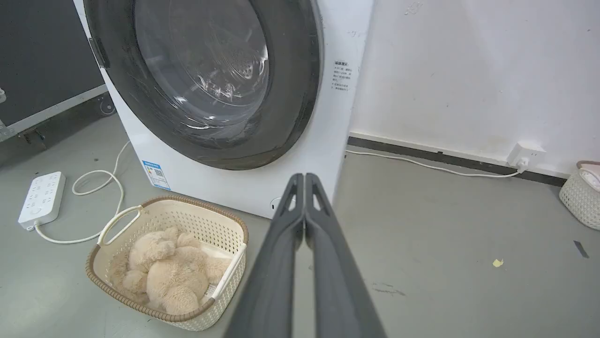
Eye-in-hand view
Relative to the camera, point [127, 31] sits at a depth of 449 millimetres.
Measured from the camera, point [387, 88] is 876 millimetres away.
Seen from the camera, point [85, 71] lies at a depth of 1008 millimetres.
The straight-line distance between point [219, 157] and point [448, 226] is 731 millimetres.
